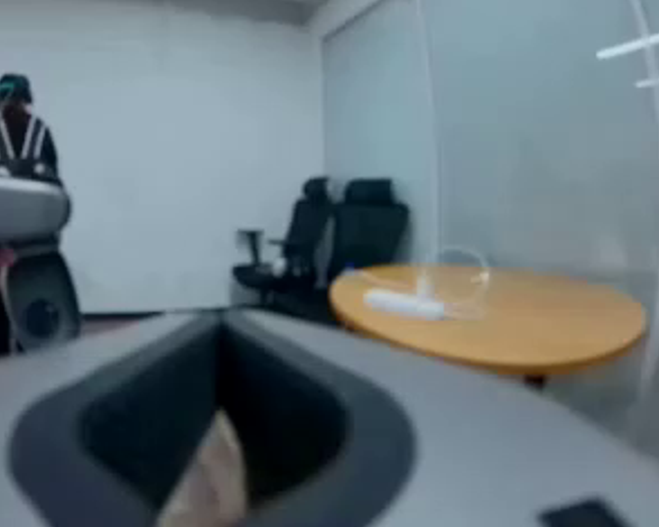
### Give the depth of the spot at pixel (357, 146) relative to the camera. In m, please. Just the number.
2.329

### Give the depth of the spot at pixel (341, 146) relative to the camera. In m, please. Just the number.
2.473

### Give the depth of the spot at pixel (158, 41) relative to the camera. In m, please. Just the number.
1.959

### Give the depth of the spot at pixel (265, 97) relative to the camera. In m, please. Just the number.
2.510

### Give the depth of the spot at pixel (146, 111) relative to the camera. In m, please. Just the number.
2.055

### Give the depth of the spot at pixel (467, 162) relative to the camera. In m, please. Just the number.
1.652

